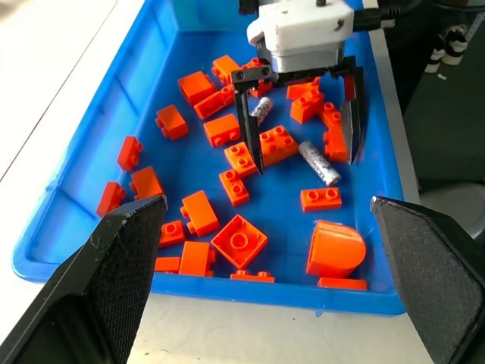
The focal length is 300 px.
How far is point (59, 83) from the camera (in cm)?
34.3
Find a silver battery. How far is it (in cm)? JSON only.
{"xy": [308, 152], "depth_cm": 25.0}
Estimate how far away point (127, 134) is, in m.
0.271
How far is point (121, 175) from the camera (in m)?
0.260
